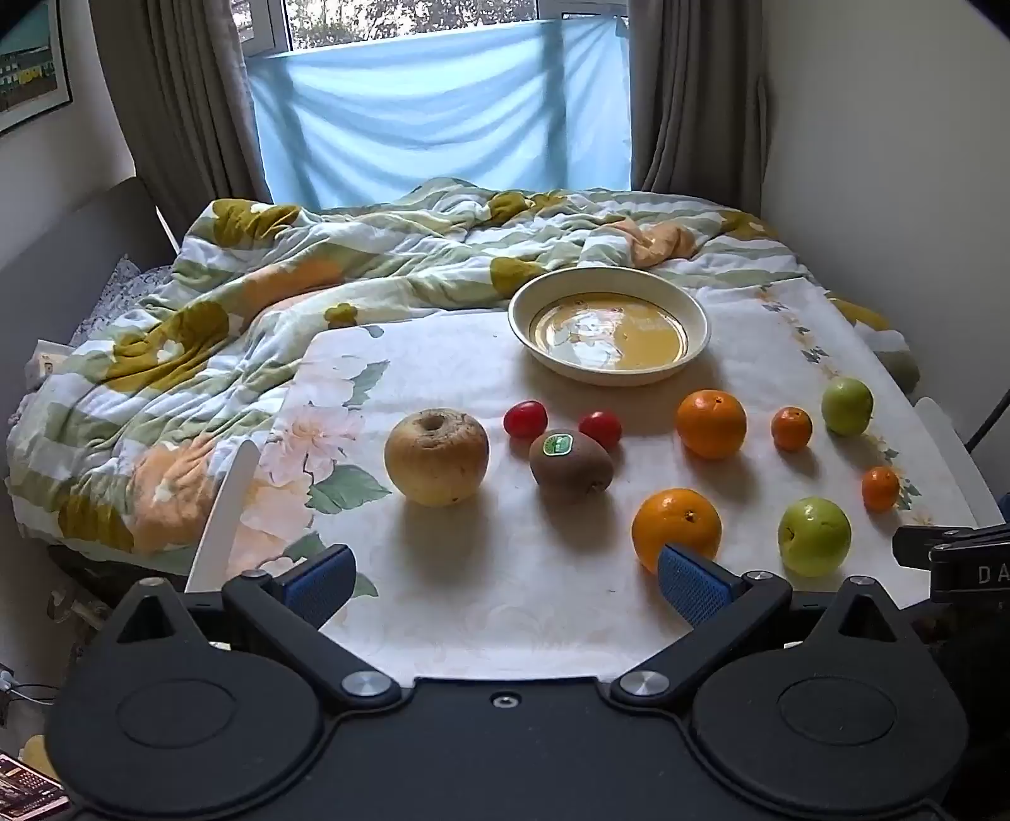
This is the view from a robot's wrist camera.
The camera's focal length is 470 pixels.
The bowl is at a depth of 49.3 centimetres.
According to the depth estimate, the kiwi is 30.7 centimetres from the camera.
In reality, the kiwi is 5.6 centimetres wide.
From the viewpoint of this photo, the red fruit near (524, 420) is 36.2 centimetres away.
